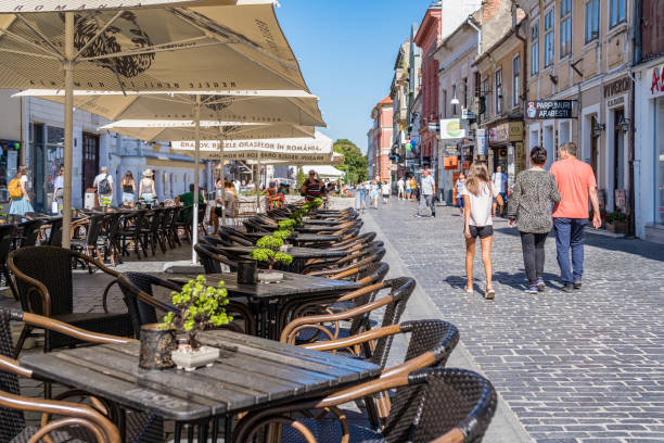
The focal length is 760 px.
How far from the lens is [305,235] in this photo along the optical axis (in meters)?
9.70

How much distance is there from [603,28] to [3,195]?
18184mm

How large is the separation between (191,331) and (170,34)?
4.85 metres

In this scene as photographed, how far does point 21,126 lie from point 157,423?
79.8ft

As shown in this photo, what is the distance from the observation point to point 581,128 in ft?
69.4

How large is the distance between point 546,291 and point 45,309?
645cm

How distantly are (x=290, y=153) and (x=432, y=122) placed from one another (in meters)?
33.0

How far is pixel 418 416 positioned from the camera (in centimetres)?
273

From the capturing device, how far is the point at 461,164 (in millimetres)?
40875

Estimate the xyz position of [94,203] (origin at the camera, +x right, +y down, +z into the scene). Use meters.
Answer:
(-6.76, -0.51, 21.69)

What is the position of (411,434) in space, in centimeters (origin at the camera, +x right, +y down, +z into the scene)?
(29, 78, 278)

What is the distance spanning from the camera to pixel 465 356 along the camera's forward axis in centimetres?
592

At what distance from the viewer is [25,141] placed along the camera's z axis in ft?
83.2

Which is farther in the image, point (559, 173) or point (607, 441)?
point (559, 173)

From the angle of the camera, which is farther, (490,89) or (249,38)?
(490,89)

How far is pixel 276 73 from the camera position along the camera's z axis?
7.67m

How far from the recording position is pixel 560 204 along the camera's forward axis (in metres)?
9.63

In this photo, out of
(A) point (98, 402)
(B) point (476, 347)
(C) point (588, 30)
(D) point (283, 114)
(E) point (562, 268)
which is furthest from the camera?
(C) point (588, 30)

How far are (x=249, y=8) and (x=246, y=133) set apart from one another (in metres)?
10.4

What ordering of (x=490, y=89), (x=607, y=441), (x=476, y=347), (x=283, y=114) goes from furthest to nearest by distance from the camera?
(x=490, y=89) → (x=283, y=114) → (x=476, y=347) → (x=607, y=441)

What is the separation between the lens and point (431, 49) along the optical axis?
55625 millimetres

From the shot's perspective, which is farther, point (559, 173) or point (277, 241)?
point (559, 173)

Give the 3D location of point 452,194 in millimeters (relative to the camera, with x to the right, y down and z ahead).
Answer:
(6533, -1436, 41094)
